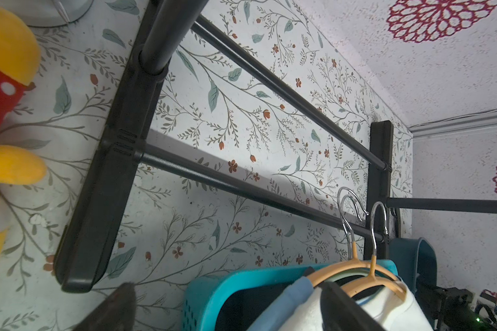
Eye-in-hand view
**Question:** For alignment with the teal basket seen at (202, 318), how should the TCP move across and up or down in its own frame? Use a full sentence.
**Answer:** In the tool frame, pointing the fingers straight at the teal basket seen at (202, 318) calls for a shift of 21 millimeters left and 60 millimeters down.

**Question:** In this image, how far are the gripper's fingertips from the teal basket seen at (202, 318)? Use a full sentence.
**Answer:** The gap between the jaw tips and the teal basket seen at (202, 318) is about 68 millimeters.

